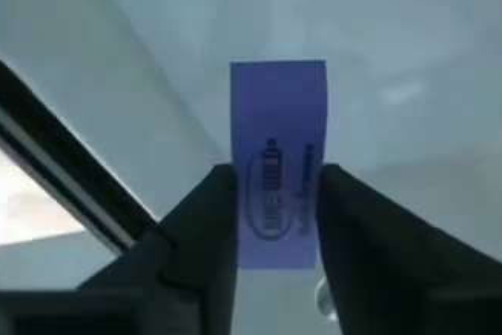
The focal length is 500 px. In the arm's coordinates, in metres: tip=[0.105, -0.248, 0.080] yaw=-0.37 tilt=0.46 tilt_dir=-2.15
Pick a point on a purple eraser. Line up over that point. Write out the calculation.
Purple eraser: at (278, 129)
Spot straight below the gripper: (278, 189)
Error right in the image ≈ -0.001 m
Error up in the image ≈ 0.018 m
Image right, in the arm's axes = (cos(yaw), sin(yaw)) = (cos(-0.37), sin(-0.37)) = (0.932, -0.362)
Image up, in the arm's axes = (-sin(yaw), cos(yaw)) = (0.362, 0.932)
Move = error right × image right + error up × image up = -0.001 × (0.932, -0.362) + 0.018 × (0.362, 0.932) = (0.006, 0.017) m
New position = tip + move = (0.105, -0.248) + (0.006, 0.017) = (0.111, -0.231) m
Distance to move = √(0.006² + 0.017²) = 0.018 m
Lined up before moving (within 0.02 m)? 0.018 < 0.02, so yes
